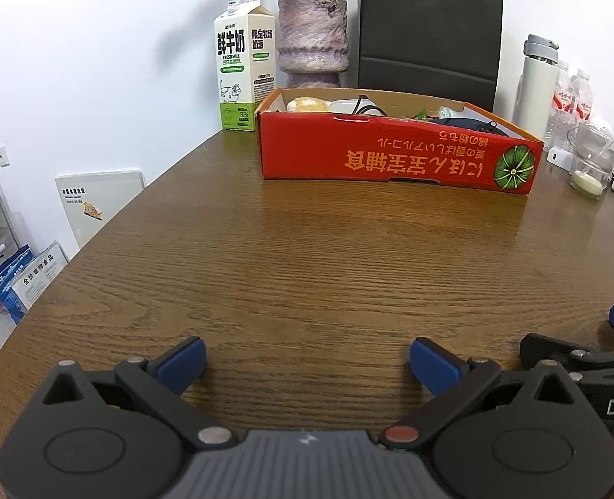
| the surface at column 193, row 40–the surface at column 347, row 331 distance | 72.9cm |
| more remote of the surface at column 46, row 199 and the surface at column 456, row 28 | the surface at column 46, row 199 |
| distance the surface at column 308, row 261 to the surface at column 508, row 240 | 17.8cm |
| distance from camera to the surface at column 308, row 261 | 21.9cm |
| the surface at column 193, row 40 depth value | 58.7cm |
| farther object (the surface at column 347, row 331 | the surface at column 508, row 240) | the surface at column 508, row 240 |
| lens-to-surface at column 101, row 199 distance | 87.6cm |
